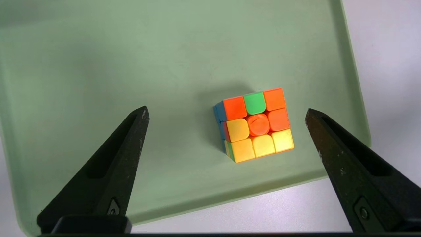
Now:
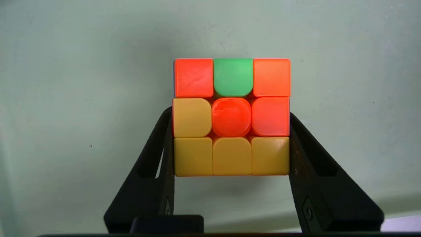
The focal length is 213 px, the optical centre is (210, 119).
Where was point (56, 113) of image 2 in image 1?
[75, 118]
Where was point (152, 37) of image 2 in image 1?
[160, 65]
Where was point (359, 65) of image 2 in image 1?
[291, 95]
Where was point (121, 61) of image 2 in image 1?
[134, 80]
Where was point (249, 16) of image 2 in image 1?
[228, 58]
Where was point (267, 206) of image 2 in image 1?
[238, 182]
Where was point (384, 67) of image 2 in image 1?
[303, 97]
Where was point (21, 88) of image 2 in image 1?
[39, 96]
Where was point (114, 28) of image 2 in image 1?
[130, 56]
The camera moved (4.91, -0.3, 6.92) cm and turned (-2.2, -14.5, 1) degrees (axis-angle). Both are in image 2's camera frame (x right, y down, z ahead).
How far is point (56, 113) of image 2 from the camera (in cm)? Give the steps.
Same point in image 1: (75, 118)
Lens distortion: small
Without the rotation = (75, 118) rotated by (2.2, 14.5, -1) degrees = (141, 112)
Shift in x = 141 - 56 = 85 px
Pixels from centre = 141 - 210 = -69 px
Depth = (focal length · move right - pixels from centre · move ahead) / shift = (213 · 4.91 - (-69) · 6.92) / 85 = (1045.83 - (-477.48)) / 85 = 1523.31 / 85 = 17.9 cm
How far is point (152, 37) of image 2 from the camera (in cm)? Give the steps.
Same point in image 1: (160, 65)
Lens distortion: small
Without the rotation = (160, 65) rotated by (2.2, 14.5, -1) degrees = (214, 58)
Shift in x = 214 - 152 = 62 px
Pixels from centre = 214 - 210 = 4 px
Depth = (focal length · move right - pixels from centre · move ahead) / shift = (213 · 4.91 - 4 · 6.92) / 62 = (1045.83 - 27.68) / 62 = 1018.15 / 62 = 16.4 cm
